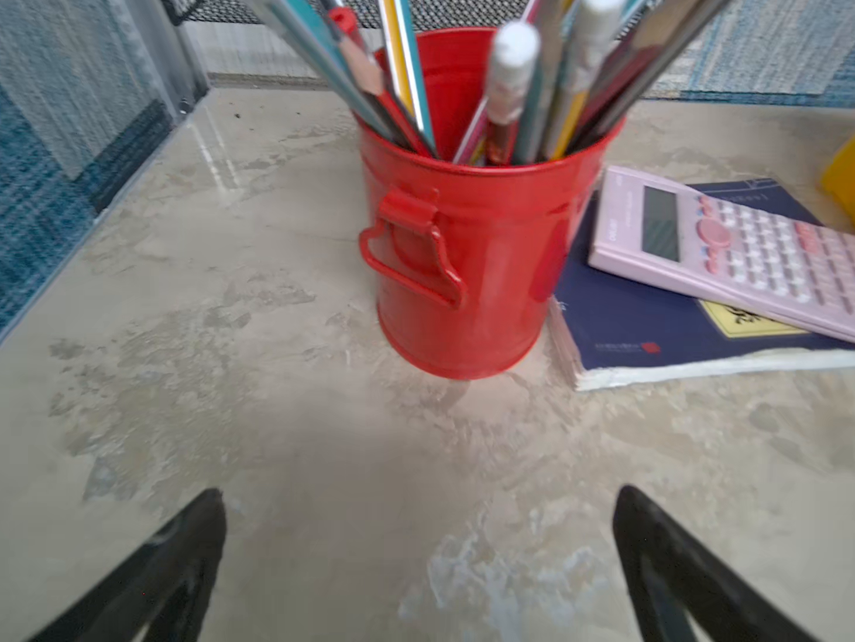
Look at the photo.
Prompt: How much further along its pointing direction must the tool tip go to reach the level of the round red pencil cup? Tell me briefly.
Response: 53 mm along the approach axis.

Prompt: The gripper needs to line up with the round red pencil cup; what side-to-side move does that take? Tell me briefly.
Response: 16 mm right, more or less.

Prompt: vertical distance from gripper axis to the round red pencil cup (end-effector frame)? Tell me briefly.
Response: Just 42 mm up.

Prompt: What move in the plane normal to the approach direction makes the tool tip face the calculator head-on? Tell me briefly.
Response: The move is 144 mm right and 10 mm up.

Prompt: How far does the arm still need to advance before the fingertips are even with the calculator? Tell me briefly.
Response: I'd say 135 mm.

